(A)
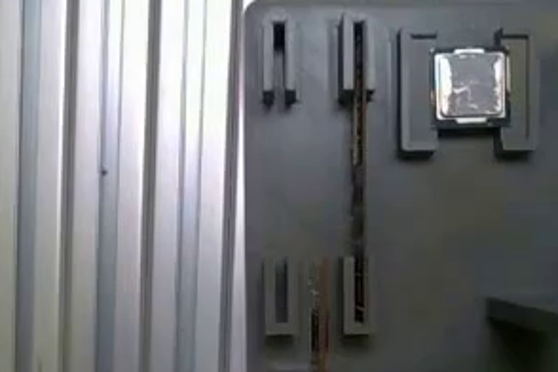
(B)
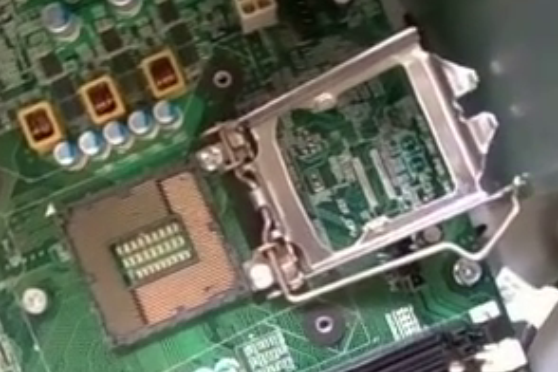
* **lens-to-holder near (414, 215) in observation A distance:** 0.354 m
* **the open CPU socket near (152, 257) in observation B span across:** 0.040 m
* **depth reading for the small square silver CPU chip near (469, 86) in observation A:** 0.339 m
